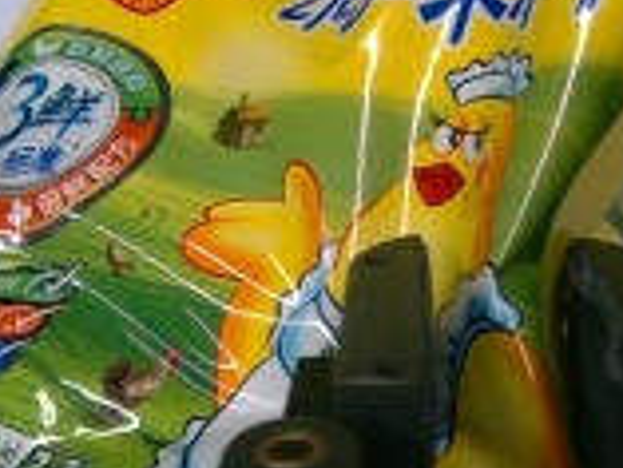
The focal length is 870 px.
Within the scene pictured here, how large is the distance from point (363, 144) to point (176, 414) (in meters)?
0.039

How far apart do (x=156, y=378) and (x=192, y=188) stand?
1.10 inches

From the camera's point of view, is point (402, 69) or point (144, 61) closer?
point (402, 69)

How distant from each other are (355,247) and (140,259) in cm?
4.1

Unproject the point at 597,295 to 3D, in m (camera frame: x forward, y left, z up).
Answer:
(0.081, -0.028, -0.006)

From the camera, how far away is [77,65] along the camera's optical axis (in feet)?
0.472

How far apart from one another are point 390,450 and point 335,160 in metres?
0.039

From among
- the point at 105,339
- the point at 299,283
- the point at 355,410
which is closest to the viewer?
the point at 355,410

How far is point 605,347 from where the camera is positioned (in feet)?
0.253

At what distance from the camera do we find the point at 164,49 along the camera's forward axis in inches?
5.56

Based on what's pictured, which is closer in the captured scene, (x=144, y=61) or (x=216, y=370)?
(x=216, y=370)

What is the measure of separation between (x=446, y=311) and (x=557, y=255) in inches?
0.52

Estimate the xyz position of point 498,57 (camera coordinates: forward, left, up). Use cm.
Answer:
(9.3, -2.1, 1.9)

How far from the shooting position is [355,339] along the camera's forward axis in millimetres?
76

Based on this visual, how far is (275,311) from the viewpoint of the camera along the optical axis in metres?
0.095

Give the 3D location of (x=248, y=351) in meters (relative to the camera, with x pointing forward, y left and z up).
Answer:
(0.095, 0.007, -0.013)

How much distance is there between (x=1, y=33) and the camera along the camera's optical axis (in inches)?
7.35

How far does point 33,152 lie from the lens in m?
0.137

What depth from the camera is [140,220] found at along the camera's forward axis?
12.7 cm

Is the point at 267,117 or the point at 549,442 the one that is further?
the point at 267,117

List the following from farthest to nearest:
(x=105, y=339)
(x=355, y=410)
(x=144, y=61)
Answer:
(x=144, y=61) > (x=105, y=339) > (x=355, y=410)

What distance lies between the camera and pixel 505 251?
0.086 meters
